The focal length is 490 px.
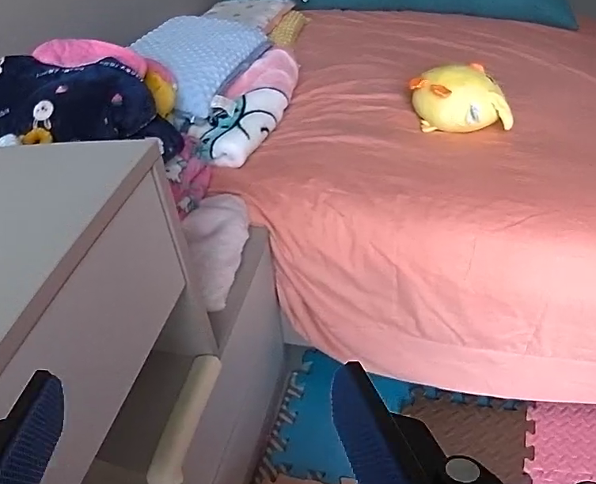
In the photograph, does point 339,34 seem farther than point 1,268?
Yes

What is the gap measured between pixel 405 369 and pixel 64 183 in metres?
0.777

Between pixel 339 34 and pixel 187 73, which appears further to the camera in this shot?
pixel 339 34

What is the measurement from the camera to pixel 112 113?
0.629 metres

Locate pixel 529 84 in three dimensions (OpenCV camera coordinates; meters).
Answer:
(0.625, -0.404, 1.129)

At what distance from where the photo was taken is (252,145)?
898 millimetres

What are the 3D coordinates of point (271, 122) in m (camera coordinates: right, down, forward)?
(-0.049, -0.243, 0.978)

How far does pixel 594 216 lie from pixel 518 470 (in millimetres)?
517

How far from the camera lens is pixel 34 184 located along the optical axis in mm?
397

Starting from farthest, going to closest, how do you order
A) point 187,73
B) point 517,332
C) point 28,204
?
1. point 187,73
2. point 517,332
3. point 28,204

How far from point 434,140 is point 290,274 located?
39.1cm

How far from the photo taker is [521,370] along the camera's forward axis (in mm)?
888

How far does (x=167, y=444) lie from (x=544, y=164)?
809 mm

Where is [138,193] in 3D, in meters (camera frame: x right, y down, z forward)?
(-0.140, -0.044, 0.413)

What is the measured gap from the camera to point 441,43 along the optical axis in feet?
4.540

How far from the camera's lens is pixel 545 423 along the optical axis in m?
0.924

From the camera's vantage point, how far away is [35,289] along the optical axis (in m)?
0.290

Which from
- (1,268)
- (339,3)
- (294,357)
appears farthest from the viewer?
(339,3)

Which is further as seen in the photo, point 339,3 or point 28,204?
point 339,3

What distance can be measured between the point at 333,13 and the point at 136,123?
4.249 ft

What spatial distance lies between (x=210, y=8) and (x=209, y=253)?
131.8cm

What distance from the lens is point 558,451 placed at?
86.9 centimetres

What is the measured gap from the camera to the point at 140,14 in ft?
3.992
